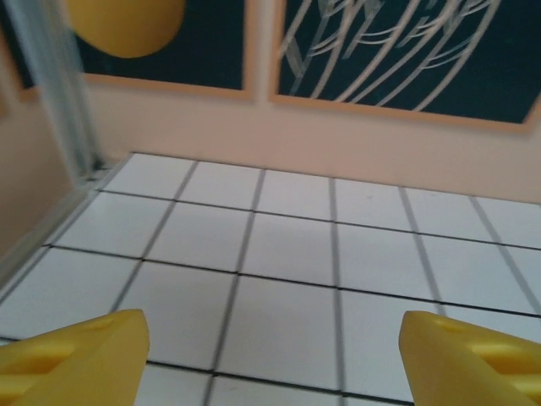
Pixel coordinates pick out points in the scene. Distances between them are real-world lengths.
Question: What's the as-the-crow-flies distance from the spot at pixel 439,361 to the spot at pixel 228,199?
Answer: About 37 cm.

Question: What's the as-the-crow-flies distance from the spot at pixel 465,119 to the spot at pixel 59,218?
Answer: About 51 cm.

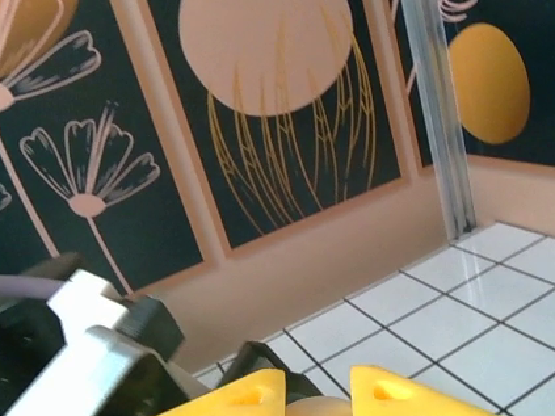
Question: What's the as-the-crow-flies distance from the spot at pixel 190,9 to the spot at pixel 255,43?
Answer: About 10 cm.

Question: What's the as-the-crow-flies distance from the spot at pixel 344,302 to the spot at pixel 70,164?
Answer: About 41 cm.

